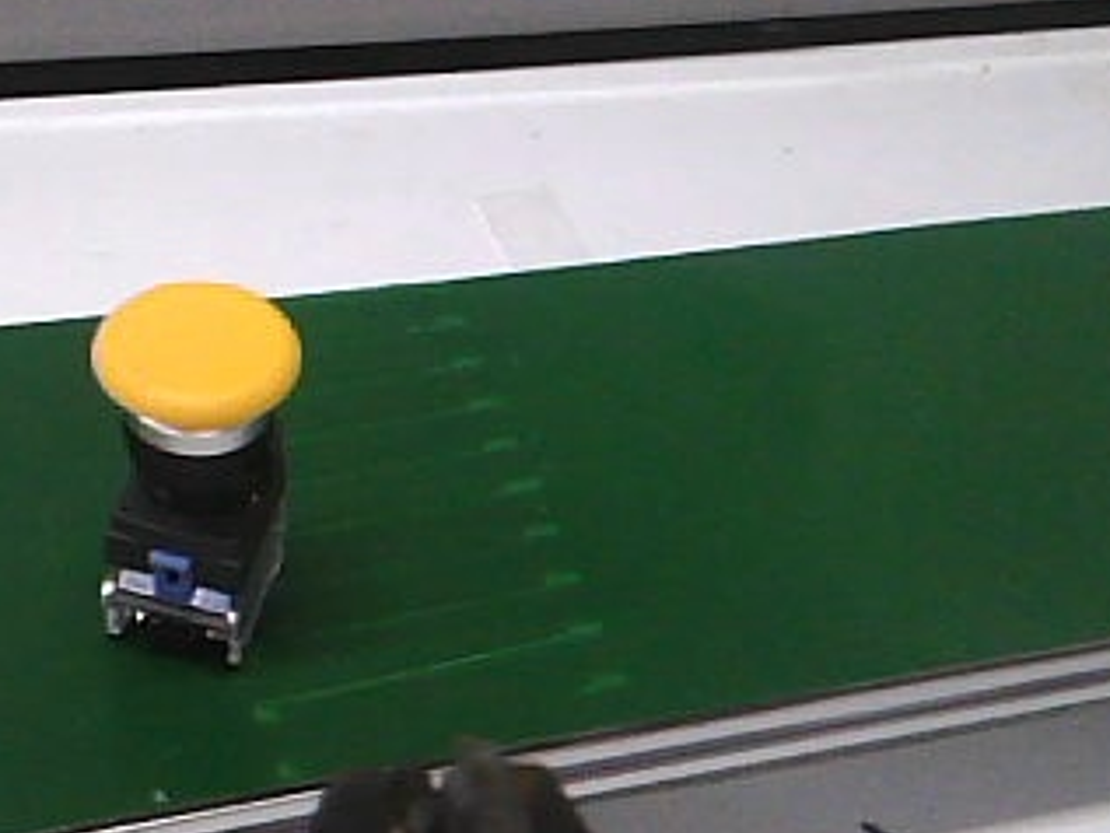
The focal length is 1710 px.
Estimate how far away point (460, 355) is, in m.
0.43
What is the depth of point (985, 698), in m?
0.39
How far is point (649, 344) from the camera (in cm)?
44.4
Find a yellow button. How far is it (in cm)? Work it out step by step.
Pixel: (197, 355)
Edge pixels: (92, 355), (299, 355)
Apparent size = 299 - 92 = 207 px
True size ≈ 3.8 cm
Distance from the camera = focal length × true size / apparent size = 1710 × 3.8 / 207 = 31.4 cm
